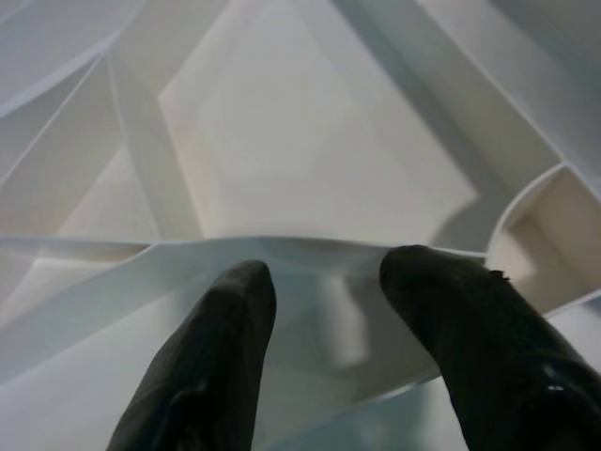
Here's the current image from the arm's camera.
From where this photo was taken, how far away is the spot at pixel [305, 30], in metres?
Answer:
Estimated at 0.178m.
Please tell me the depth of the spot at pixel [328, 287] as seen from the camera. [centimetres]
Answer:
It's about 12.1cm away.
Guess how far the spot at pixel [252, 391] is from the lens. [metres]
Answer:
Depth: 0.072m.
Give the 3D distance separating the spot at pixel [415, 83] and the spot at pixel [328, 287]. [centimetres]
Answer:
8.6cm or so.
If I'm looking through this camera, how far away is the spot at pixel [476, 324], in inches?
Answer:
It's 2.6in away.
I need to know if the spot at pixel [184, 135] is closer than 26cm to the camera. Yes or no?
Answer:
Yes
